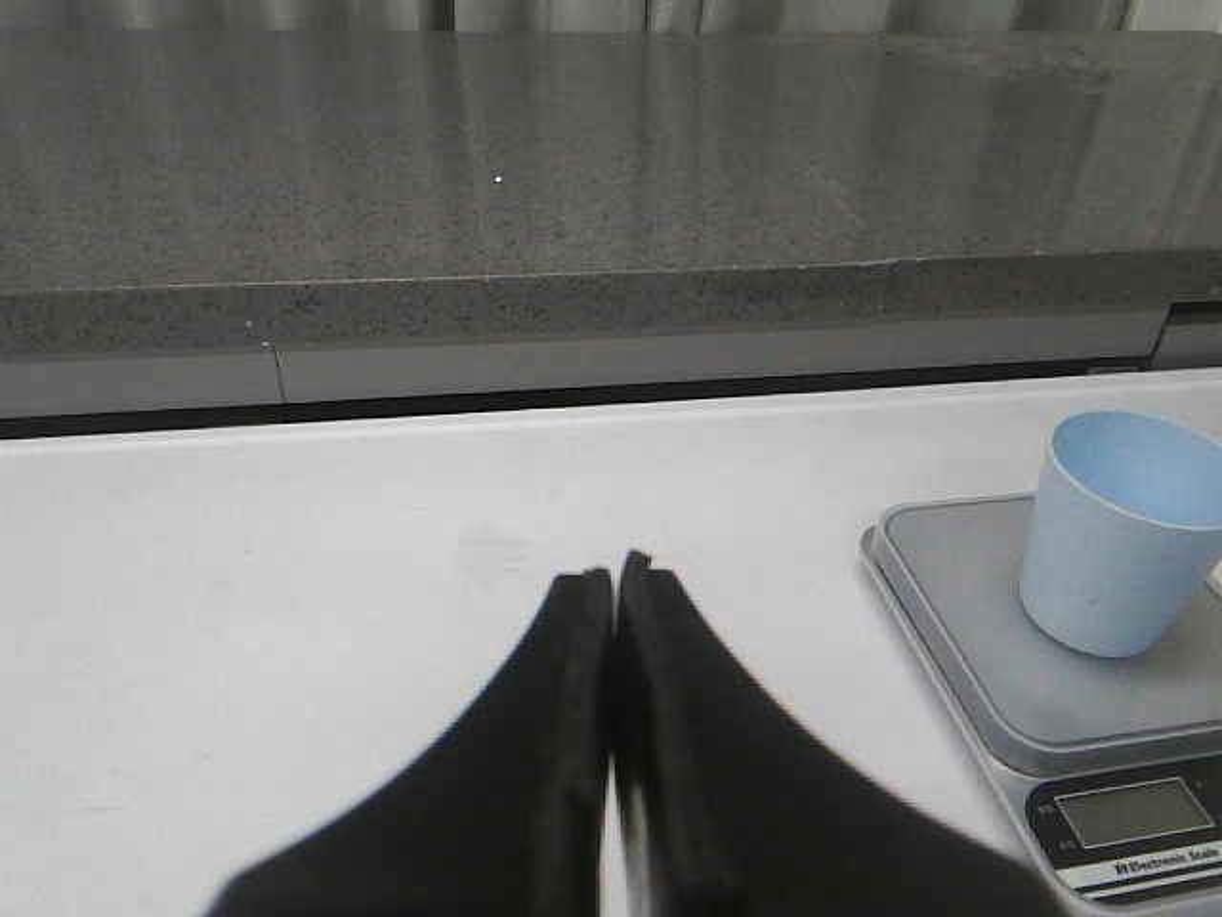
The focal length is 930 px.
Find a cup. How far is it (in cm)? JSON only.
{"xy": [1127, 516], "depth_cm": 33.8}
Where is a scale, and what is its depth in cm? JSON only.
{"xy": [1096, 749], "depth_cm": 36.0}
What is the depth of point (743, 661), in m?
0.434
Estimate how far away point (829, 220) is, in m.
0.621
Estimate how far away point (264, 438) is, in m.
0.570
